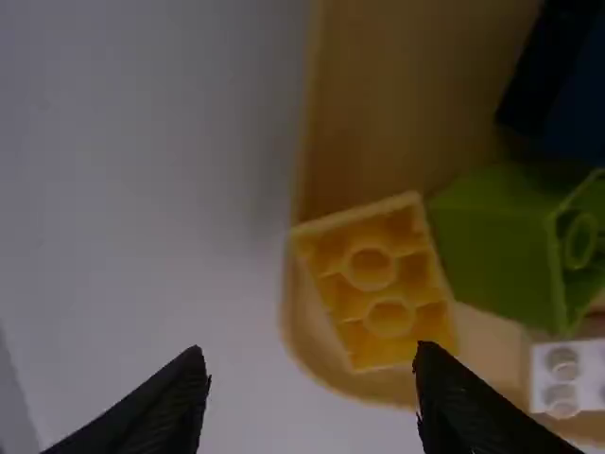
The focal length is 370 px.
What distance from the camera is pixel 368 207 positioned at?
85mm

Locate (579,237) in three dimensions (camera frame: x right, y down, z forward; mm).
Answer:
(59, 2, 81)

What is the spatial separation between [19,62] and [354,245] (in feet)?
0.344

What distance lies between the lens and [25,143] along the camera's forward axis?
11.3cm

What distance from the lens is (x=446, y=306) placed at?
9.3 cm

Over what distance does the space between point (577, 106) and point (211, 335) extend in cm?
13.0

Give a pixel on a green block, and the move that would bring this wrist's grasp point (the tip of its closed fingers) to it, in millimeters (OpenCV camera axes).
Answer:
(501, 246), offset (41, -31, -15)

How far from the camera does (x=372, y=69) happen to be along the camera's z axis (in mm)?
90

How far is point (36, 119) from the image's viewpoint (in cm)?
10.9

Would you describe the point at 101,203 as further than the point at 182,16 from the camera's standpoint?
Yes

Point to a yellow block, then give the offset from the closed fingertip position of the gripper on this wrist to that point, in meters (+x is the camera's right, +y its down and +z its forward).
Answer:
[380, 280], offset (0.017, -0.022, -0.004)

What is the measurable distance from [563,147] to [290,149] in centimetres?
6.4

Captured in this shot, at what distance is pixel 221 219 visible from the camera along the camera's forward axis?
117mm

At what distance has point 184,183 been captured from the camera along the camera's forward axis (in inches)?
4.45

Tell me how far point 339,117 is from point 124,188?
7.1 centimetres

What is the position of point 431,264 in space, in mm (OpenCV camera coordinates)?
(29, 8, 88)

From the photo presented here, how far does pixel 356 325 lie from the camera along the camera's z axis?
0.101 metres

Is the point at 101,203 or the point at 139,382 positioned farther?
the point at 139,382
